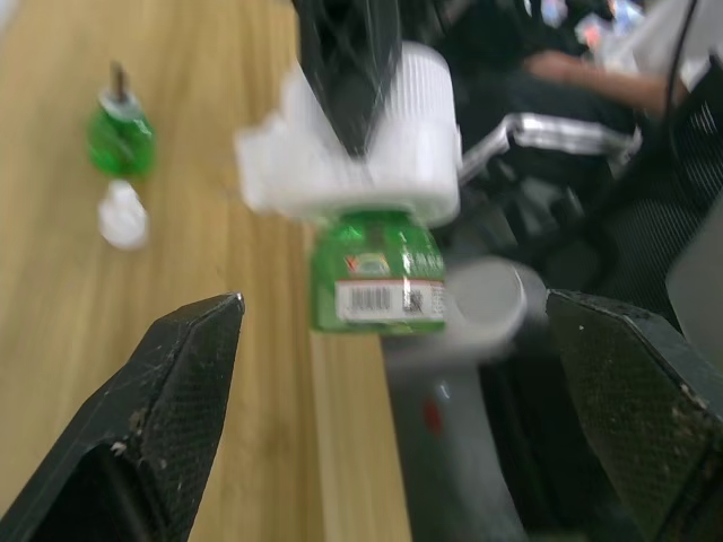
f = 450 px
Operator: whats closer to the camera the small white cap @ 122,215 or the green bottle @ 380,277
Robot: green bottle
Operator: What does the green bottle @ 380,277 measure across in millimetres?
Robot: 40
